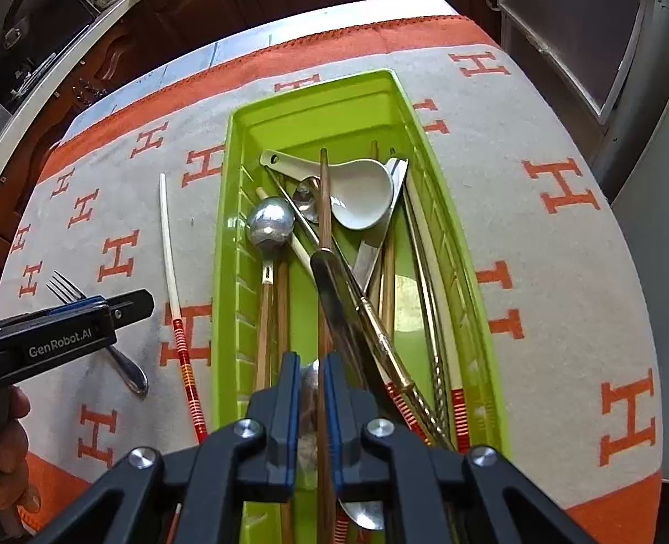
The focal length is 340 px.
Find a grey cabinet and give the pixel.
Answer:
[580,36]

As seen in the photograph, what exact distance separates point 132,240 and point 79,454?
18.6 centimetres

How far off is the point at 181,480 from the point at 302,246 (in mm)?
148

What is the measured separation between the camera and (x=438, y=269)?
0.174 meters

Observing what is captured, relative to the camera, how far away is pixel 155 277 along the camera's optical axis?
22.5 centimetres

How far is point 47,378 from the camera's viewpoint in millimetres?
212

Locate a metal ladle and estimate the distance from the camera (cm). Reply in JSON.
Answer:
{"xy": [270, 225], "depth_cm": 19.2}

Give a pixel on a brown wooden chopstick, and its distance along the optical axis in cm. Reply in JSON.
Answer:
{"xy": [325, 206], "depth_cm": 18.4}

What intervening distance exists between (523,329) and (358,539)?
0.438 feet

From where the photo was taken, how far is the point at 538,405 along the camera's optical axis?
0.453 feet

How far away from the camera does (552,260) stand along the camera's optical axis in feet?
0.547

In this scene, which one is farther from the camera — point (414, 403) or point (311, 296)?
point (311, 296)

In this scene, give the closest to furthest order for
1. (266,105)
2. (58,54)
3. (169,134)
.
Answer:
(266,105)
(169,134)
(58,54)

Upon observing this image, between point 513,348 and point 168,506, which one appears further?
point 513,348

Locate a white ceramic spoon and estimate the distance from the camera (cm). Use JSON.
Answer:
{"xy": [359, 194], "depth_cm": 18.9}

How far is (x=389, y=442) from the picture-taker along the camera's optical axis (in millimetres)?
72

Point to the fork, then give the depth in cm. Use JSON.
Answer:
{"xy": [68, 288], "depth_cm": 24.9}

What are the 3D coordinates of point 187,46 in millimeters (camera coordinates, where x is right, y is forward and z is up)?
(-456, 834, 728)

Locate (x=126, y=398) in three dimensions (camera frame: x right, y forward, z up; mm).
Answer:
(-141, 189, -87)

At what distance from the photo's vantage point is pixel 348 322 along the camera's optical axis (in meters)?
0.134

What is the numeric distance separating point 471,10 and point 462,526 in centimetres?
117.2

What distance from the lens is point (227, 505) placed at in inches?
2.01

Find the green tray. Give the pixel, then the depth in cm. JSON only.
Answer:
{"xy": [411, 317], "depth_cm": 17.1}
